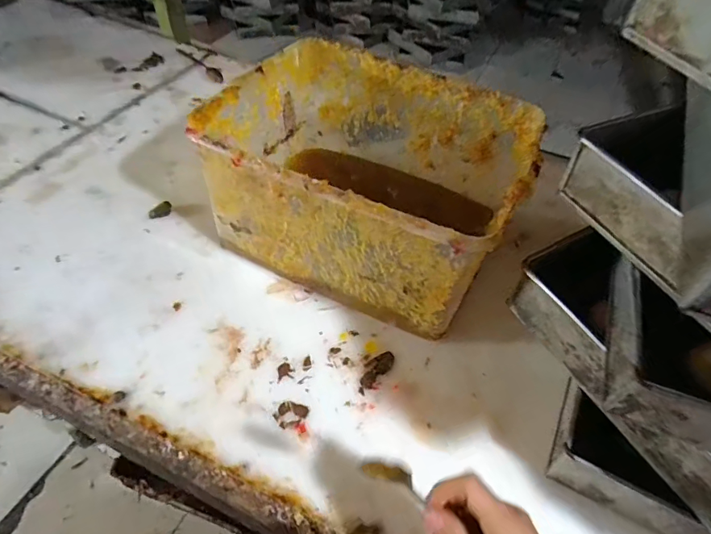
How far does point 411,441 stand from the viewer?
48.6 centimetres

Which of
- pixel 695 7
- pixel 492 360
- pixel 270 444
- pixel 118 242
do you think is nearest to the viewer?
pixel 695 7

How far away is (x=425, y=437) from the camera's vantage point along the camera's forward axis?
0.492 metres

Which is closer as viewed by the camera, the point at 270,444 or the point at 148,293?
the point at 270,444

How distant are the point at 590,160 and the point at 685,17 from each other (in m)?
0.121

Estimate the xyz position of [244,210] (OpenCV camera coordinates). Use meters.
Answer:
(-0.132, -0.067, 0.547)

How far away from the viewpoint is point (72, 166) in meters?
0.715

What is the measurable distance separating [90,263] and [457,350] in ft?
1.588

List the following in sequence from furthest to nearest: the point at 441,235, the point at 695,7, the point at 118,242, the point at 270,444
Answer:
the point at 118,242
the point at 270,444
the point at 441,235
the point at 695,7

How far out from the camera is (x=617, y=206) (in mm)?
396

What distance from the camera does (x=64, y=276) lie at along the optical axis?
58.6cm

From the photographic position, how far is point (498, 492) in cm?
46.4

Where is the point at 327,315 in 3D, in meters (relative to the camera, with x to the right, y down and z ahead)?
(-0.035, 0.061, 0.580)

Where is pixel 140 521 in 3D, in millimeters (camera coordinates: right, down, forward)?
(-560, 663, 1202)

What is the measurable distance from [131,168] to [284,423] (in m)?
0.483

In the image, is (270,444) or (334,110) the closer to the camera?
(270,444)

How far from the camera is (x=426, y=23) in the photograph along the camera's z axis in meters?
2.539

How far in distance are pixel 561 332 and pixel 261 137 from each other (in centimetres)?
46.0

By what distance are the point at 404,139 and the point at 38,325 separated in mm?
538

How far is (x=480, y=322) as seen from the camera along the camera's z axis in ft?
1.834

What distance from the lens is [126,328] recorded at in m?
0.544

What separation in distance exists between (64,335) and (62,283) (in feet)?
0.273

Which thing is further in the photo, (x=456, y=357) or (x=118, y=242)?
(x=118, y=242)
